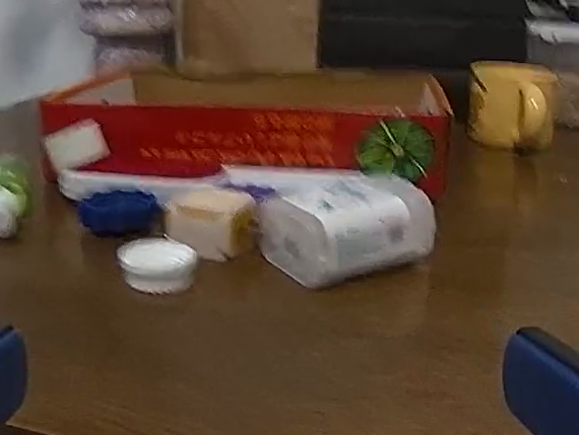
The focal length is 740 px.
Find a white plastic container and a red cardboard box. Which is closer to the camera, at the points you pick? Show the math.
White plastic container: at (345, 229), depth ≈ 39.8 cm
Red cardboard box: at (377, 121), depth ≈ 54.5 cm
Compare the depths: 39.8 < 54.5
Answer: white plastic container
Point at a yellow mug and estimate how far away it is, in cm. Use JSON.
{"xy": [509, 95], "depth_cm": 73.5}
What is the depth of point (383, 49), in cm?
89.3
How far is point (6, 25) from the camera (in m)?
1.157
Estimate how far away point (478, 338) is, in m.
0.343
